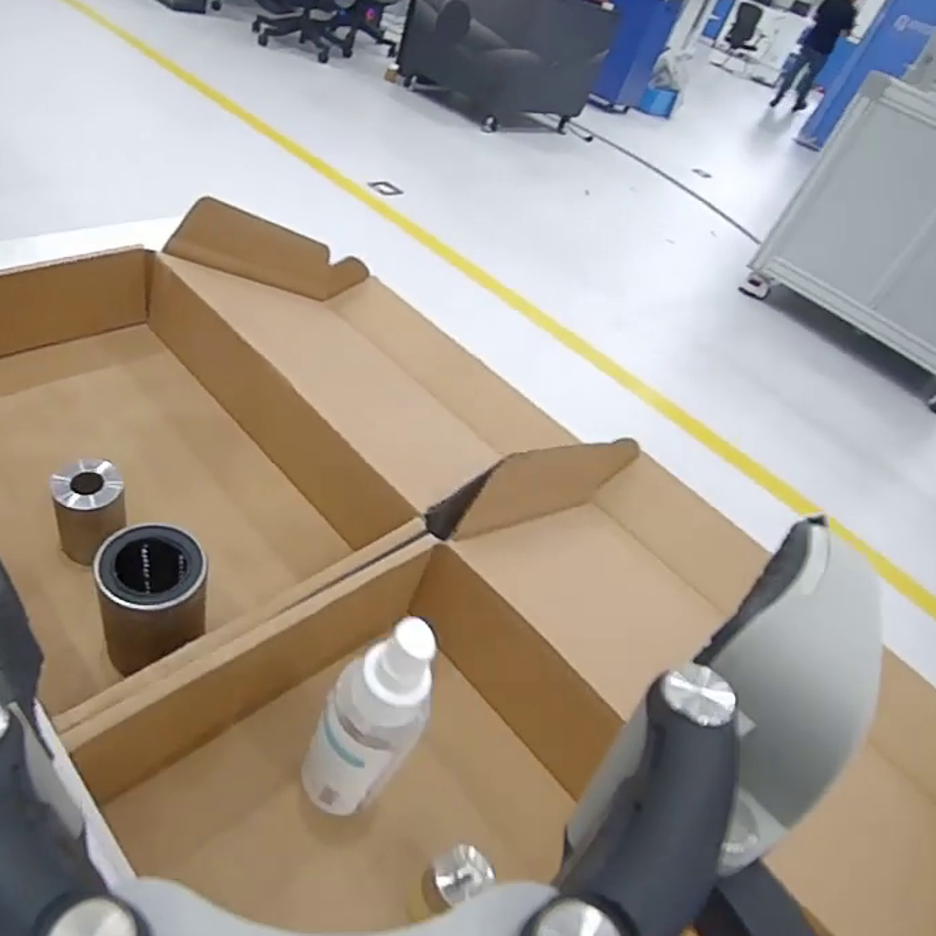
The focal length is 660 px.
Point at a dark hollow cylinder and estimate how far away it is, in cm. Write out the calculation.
Position in the image: (153, 600)
Opposite edges: (100, 605), (205, 588)
Span in pixels = √((205 − 100)² + (605 − 588)²) = 106 px
Real span ≈ 4.6 cm
Distance = focal length × real span / span in pixels = 660 × 4.6 / 106 = 28.6 cm
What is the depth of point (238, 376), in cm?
45.8
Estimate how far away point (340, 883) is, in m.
0.294
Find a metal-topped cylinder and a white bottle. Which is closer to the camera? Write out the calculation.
Metal-topped cylinder: at (86, 508), depth ≈ 34.3 cm
White bottle: at (366, 724), depth ≈ 24.7 cm
Compare the depths: 24.7 < 34.3
Closer to the camera: white bottle
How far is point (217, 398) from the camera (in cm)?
48.4
